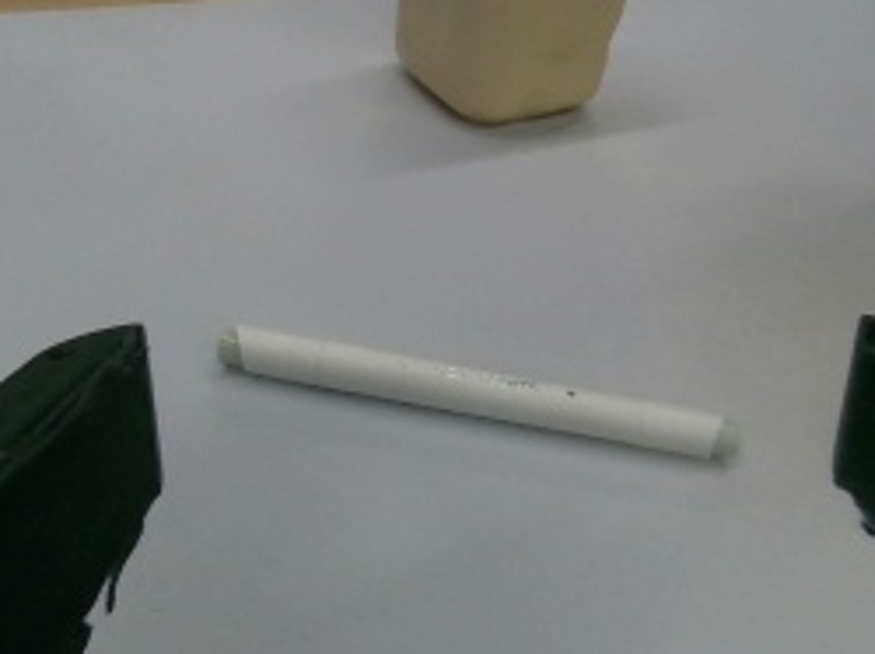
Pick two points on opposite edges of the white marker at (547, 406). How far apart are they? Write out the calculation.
Real size ≈ 14.8 cm
Edge pixels: (222, 345), (738, 442)
Apparent size = √((738 - 222)² + (442 - 345)²) = 525 px
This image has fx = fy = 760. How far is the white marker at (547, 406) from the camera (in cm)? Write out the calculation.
Depth = focal length × real size / apparent size = 760 × 14.8 / 525 = 21.4 cm
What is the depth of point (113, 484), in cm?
8.1
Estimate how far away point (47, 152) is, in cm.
29.2
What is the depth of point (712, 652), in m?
0.17
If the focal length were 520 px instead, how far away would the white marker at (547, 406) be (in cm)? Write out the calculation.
Depth = focal length × real size / apparent size = 520 × 14.8 / 525 = 14.7 cm
